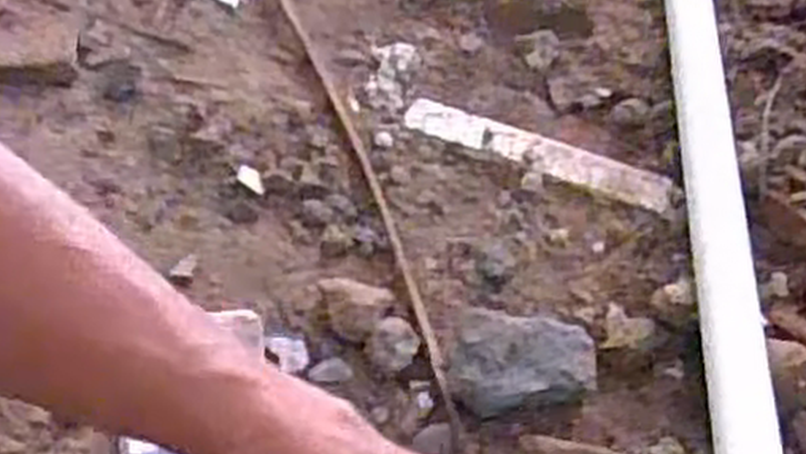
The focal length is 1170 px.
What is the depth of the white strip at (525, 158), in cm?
74.3
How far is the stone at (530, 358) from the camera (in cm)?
61.1
